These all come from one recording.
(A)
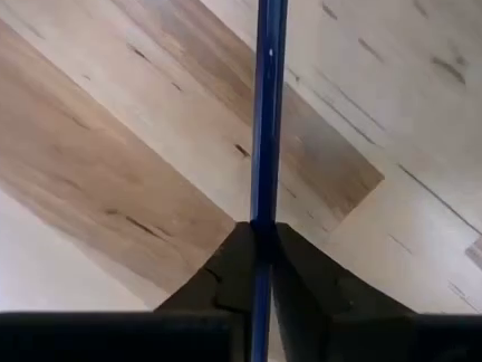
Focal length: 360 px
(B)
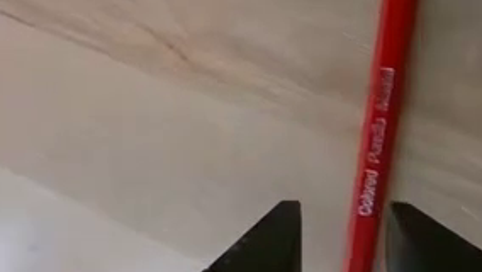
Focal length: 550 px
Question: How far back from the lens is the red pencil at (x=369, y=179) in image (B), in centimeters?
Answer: 12.5cm

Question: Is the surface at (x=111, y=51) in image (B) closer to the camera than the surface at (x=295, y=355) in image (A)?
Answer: no

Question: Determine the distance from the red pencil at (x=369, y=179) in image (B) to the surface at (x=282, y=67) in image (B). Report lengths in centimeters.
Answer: 3.3cm

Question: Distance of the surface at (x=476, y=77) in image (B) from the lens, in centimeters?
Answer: 11.1cm

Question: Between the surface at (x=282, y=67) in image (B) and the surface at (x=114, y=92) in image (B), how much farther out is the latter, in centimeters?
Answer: 2.2cm

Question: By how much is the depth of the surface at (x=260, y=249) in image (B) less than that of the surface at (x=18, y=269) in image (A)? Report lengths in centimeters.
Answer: 4.4cm

